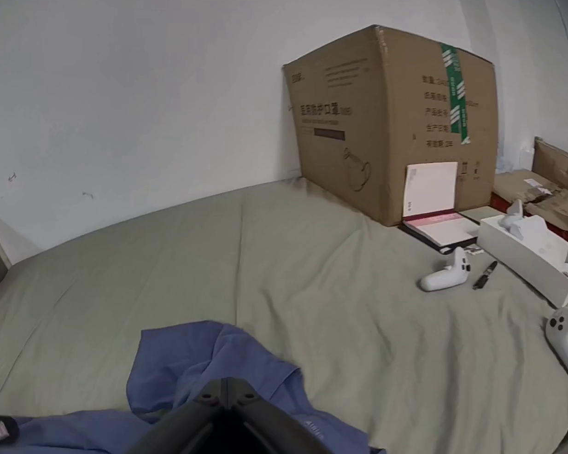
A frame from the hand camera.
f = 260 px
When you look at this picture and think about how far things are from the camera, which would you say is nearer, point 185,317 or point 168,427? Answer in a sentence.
Between point 185,317 and point 168,427, the lens is nearest to point 168,427.
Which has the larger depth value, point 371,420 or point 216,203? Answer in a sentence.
Of point 371,420 and point 216,203, the more remote from the camera is point 216,203.
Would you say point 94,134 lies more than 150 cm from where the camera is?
No.
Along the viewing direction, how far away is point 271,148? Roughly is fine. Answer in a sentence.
Point 271,148 is at a depth of 109 cm.
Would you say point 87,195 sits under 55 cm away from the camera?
No.
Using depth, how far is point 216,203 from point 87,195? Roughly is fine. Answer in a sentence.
Point 216,203 and point 87,195 are 55 cm apart.
